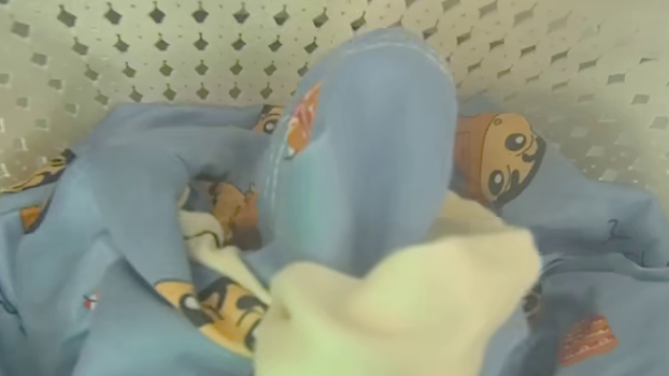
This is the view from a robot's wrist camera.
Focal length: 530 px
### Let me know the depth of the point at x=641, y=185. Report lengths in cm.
Approx. 20.0 cm

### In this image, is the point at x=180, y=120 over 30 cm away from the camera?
Nope

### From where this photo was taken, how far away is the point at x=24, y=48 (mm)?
Approx. 136 mm

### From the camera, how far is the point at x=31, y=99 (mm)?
Approx. 151 mm

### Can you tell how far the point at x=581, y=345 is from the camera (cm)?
Approx. 15.7 cm

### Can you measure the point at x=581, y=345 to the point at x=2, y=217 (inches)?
Approx. 7.1 in

